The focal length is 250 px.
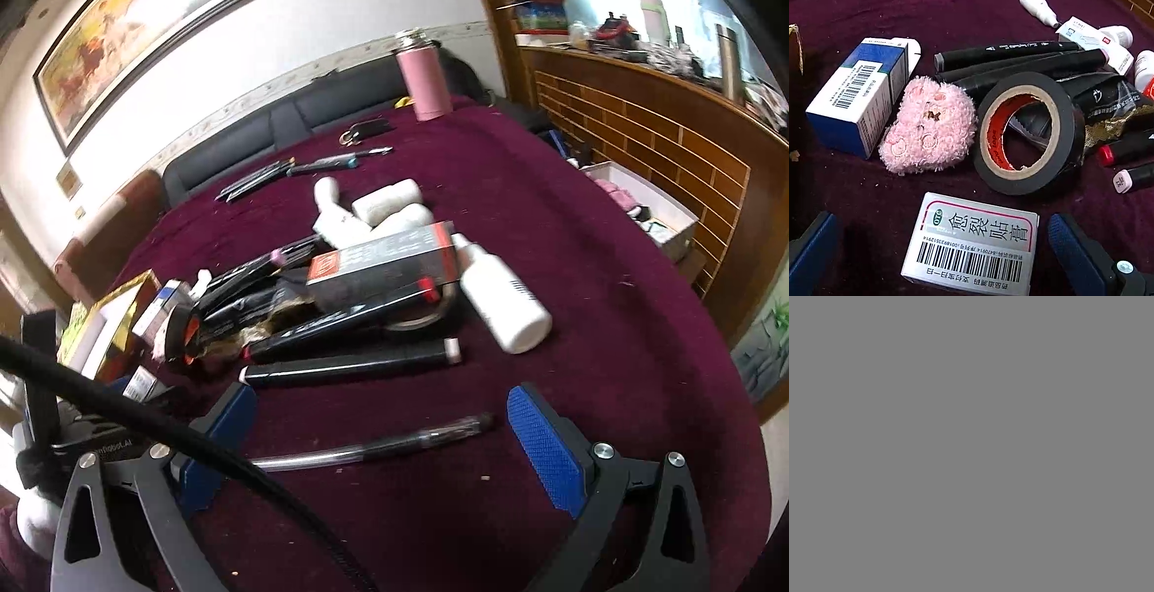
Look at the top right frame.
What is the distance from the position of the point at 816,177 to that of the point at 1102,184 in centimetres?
17.3

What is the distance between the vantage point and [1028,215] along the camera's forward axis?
9.1 cm

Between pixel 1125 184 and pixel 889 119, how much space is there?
6.18 inches

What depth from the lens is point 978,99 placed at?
152 mm

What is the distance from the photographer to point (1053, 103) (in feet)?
0.35

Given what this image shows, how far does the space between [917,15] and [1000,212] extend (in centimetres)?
23.8

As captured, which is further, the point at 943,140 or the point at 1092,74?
the point at 1092,74

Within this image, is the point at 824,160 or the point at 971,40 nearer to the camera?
the point at 824,160

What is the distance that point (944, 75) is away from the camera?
162 millimetres

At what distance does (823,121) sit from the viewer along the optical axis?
0.368 ft

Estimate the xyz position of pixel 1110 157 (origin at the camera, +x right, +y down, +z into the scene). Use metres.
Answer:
(0.090, 0.006, 0.142)

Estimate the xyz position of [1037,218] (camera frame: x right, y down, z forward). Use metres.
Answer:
(0.026, 0.027, 0.091)

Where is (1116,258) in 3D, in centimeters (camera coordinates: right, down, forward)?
(8.4, 6.2, 11.4)

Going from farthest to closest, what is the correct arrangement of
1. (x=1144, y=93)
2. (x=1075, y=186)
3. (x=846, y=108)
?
(x=1144, y=93) > (x=1075, y=186) > (x=846, y=108)

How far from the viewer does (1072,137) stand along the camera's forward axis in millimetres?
98

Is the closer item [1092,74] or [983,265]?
[983,265]

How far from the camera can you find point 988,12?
0.843ft

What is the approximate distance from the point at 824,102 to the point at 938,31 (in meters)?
0.15

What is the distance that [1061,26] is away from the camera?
231mm

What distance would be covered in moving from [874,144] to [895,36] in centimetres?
13.0

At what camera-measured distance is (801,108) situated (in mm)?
151

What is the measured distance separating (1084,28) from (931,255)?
0.25m

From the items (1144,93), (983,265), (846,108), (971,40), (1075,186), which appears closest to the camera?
(983,265)
